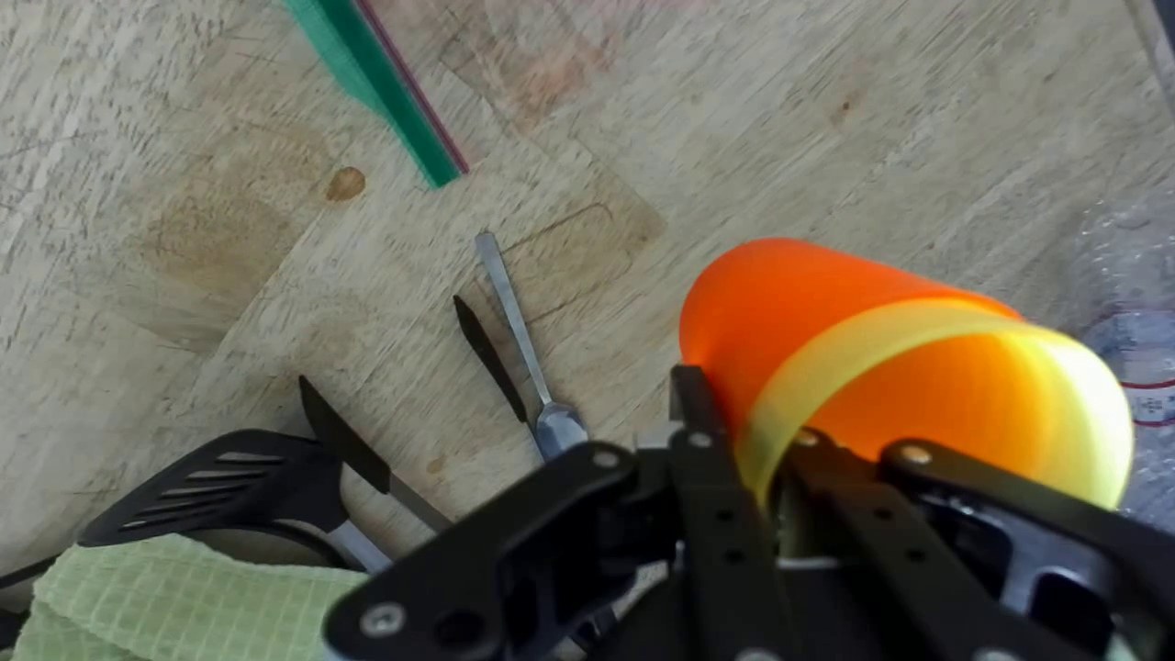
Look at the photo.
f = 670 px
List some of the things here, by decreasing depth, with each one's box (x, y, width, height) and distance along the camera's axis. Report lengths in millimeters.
metal spoon: [476, 232, 112, 229], 365 mm
black knife: [298, 375, 154, 157], 334 mm
green cloth: [13, 535, 351, 126], 333 mm
black knife: [453, 296, 77, 131], 333 mm
black slotted spatula: [79, 430, 312, 142], 319 mm

